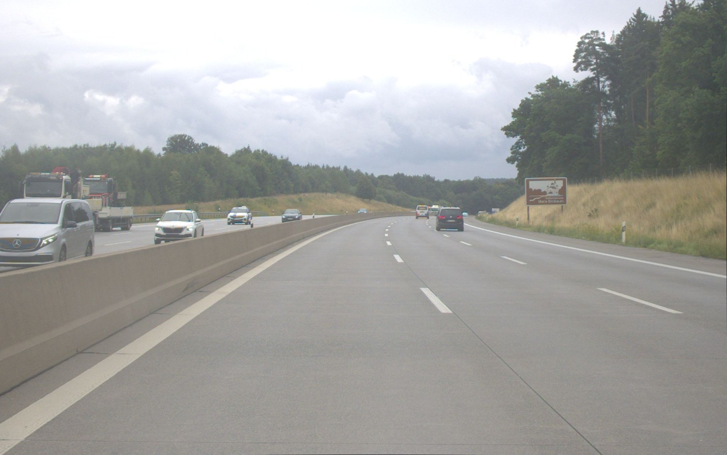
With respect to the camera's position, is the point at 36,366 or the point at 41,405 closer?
the point at 41,405

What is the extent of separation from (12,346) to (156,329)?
545 cm

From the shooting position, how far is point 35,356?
11.2 m

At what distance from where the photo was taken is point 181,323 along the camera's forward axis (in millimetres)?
16933

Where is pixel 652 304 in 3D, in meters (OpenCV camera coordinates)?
(4.82, 1.33, 21.44)

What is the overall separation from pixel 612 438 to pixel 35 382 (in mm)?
4989

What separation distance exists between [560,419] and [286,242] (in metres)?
36.0

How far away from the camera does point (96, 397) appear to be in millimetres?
10449

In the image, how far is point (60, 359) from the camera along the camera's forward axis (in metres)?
12.0

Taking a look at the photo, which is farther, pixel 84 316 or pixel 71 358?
pixel 84 316

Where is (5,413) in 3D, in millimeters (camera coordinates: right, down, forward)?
(-2602, 1385, 9499)

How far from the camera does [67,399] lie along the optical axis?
10.3 metres

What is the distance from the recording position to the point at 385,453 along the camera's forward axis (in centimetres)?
825

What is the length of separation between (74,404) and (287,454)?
268 cm

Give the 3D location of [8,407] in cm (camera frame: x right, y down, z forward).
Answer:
(-266, 138, 979)

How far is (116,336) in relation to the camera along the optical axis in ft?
48.4

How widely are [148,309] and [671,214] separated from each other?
196 feet

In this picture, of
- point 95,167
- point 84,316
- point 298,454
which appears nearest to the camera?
point 298,454

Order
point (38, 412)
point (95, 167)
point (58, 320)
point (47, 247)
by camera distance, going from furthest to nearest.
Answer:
point (95, 167) → point (47, 247) → point (58, 320) → point (38, 412)

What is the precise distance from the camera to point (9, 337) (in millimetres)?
10674

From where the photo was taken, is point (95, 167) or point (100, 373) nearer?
point (100, 373)

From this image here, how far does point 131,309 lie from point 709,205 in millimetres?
57698

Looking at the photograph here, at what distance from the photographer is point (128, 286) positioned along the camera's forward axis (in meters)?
16.2
